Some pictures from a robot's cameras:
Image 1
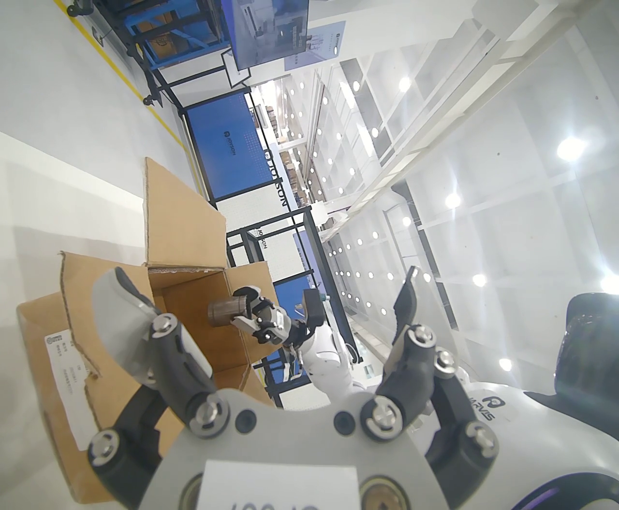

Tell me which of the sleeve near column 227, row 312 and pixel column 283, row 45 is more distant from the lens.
Pixel column 283, row 45.

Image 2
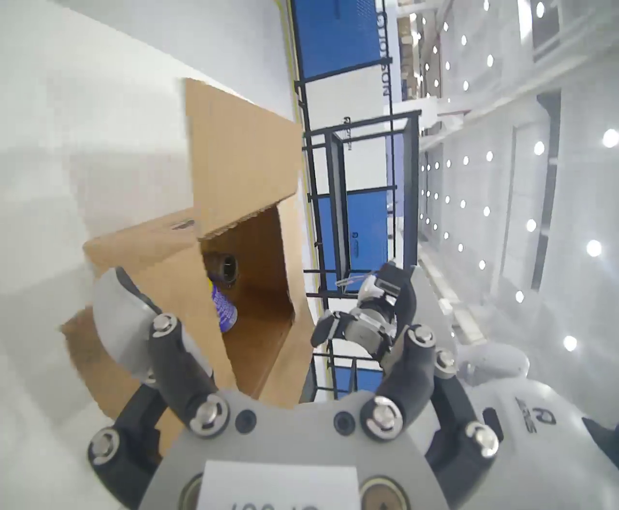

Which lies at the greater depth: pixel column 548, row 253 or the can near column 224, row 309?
Pixel column 548, row 253.

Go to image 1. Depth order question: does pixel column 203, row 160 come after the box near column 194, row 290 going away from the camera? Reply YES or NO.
YES.

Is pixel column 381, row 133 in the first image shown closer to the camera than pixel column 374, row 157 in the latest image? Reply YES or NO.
NO.

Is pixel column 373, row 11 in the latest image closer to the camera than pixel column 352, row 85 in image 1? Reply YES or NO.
YES.

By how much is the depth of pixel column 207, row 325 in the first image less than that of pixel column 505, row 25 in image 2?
278 cm.

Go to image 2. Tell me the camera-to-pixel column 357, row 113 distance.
287 cm.

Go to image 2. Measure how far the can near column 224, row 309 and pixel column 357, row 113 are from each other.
328 cm.

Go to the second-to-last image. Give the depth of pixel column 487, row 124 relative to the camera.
363 cm.

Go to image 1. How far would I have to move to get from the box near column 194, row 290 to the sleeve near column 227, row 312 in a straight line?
17 cm.

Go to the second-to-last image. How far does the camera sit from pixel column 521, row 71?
286 cm.

